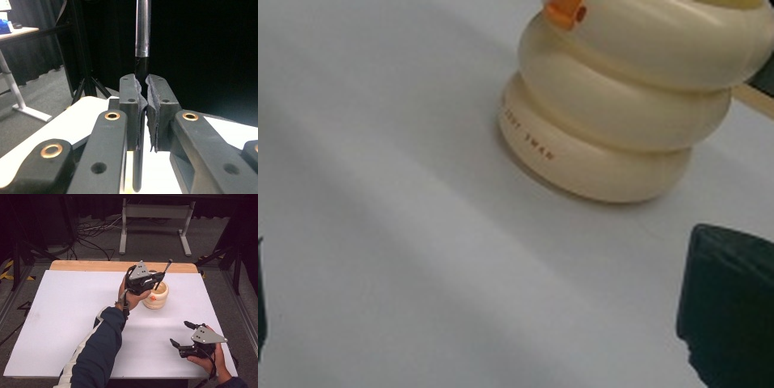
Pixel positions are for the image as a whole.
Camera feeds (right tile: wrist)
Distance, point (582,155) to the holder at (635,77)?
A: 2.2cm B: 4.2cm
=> B
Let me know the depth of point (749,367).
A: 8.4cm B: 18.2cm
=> A
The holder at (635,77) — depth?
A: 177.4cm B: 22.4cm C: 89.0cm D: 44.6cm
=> B
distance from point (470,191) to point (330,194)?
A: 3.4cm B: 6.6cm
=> B
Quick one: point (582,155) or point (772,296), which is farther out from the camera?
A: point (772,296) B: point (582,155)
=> B
